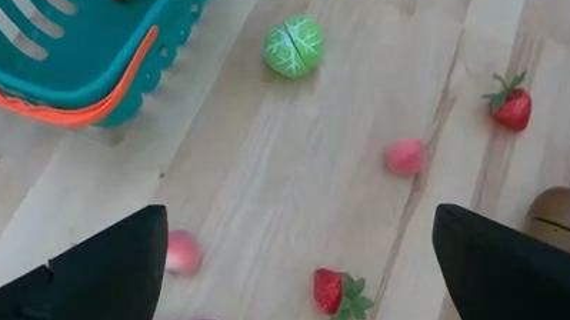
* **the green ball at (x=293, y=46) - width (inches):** 1.9
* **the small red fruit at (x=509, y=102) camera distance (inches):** 14.7
